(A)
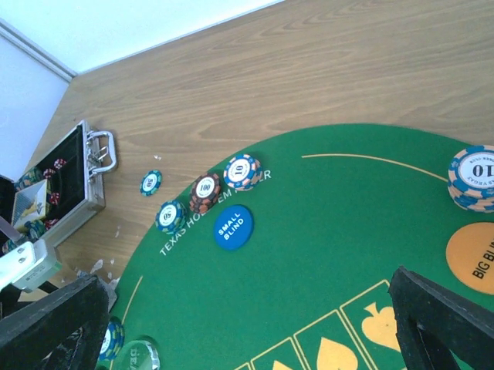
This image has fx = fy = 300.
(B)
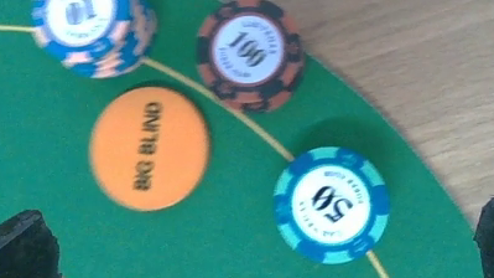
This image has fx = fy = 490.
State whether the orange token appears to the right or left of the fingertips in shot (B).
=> left
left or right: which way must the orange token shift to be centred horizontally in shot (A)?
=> left
